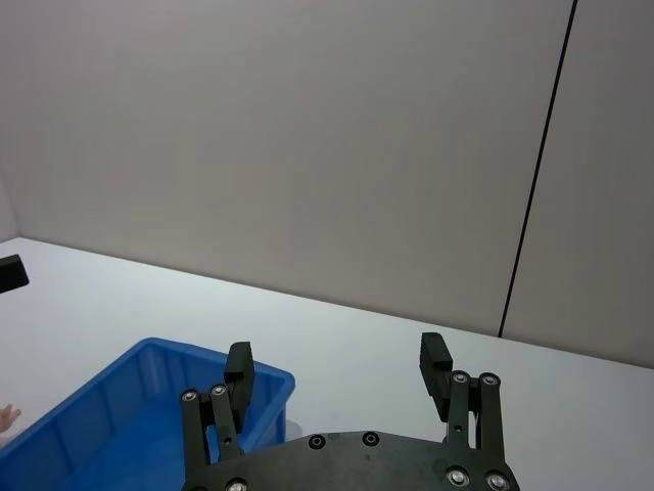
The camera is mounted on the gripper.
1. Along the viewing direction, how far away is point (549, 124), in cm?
roughly 44.7 cm
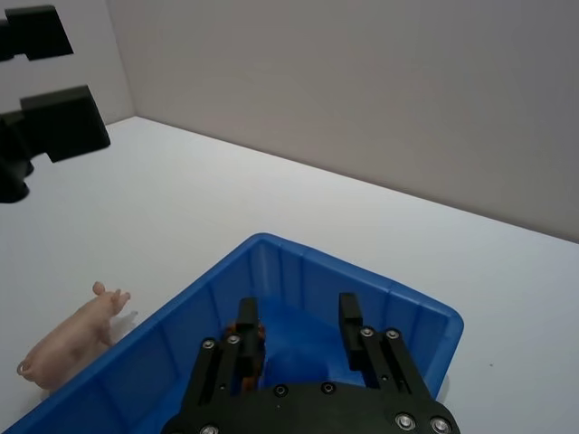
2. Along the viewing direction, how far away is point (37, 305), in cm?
roughly 35.5 cm
